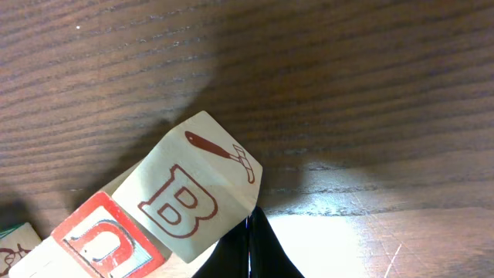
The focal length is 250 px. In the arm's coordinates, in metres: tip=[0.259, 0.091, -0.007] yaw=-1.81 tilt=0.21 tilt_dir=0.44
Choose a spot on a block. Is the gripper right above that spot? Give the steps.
Block: at (187, 193)
Where the gripper would land: (247, 217)
Error right in the image: about -0.012 m
Error up in the image: about 0.027 m
Image right, in the arm's axes = (cos(yaw), sin(yaw)) = (cos(-1.81), sin(-1.81)) = (-0.237, -0.972)
Image up, in the arm's axes = (-sin(yaw), cos(yaw)) = (0.972, -0.237)
Move = error right * image right + error up * image up = -0.012 * (-0.237, -0.972) + 0.027 * (0.972, -0.237) = (0.029, 0.005) m
New position = tip + move = (0.259, 0.091) + (0.029, 0.005) = (0.288, 0.096) m
Length of the move = sqrt(0.029^2 + 0.005^2) = 0.029 m
Lined up (within 0.02 m)? 0.029 >= 0.02, so no
